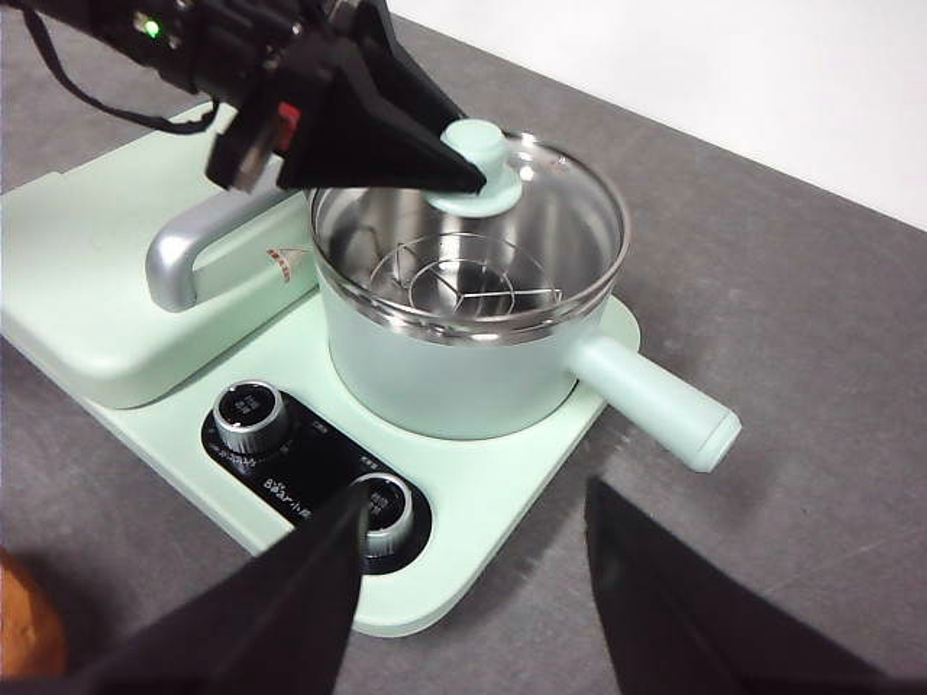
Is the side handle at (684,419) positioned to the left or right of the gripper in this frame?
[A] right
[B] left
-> A
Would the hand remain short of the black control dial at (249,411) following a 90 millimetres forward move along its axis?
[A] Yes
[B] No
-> A
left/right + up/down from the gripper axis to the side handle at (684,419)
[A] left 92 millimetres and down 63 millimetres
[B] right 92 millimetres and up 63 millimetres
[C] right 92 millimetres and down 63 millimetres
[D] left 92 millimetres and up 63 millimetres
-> C
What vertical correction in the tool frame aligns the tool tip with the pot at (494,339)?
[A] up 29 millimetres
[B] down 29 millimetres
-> B
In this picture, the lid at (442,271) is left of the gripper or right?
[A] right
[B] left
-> B
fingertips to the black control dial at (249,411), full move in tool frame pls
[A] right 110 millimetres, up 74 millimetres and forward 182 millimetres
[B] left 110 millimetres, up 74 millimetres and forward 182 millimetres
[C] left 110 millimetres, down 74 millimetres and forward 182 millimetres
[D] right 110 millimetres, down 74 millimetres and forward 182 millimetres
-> C
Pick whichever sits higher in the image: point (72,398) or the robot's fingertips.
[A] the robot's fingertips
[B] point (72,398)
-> B
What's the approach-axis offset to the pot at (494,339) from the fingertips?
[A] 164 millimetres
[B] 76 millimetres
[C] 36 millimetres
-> A
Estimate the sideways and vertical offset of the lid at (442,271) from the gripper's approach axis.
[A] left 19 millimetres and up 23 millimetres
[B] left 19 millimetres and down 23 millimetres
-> B
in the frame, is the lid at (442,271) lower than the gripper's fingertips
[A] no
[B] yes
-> A
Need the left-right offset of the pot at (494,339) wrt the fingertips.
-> right 8 millimetres
